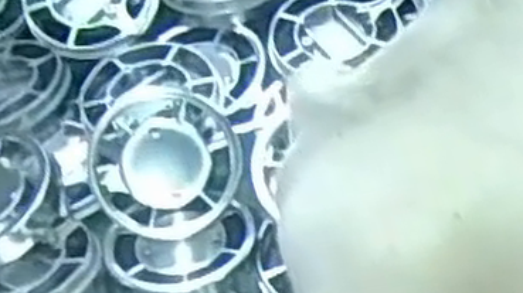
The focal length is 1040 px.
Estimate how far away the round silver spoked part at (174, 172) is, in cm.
27.8
